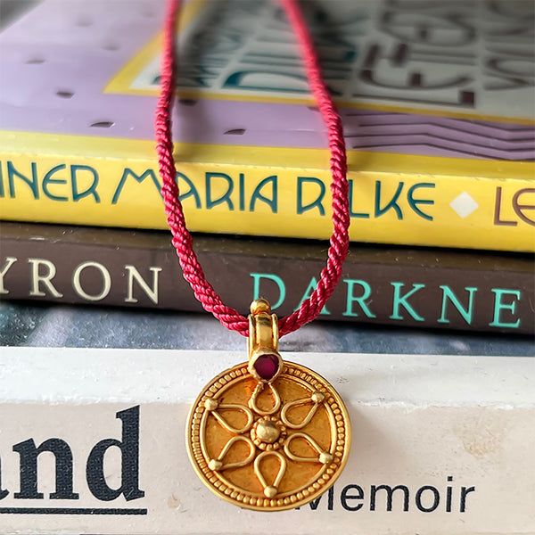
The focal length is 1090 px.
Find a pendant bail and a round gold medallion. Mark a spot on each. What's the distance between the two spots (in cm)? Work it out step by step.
Pendant bail: pixel (263, 342), depth: about 12.2 cm
Round gold medallion: pixel (269, 435), depth: about 11.8 cm
Difference in the image plane: about 1.0 cm
Depth difference = 12.2 - 11.8 = 0.4 cm
Straight-line distance = sqrt(difference in the image plane^2 + depth difference^2) = sqrt(1.0^2 + 0.4^2) = 1.1 cm
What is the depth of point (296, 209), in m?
0.14
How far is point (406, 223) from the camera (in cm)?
13.8
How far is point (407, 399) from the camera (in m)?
0.12
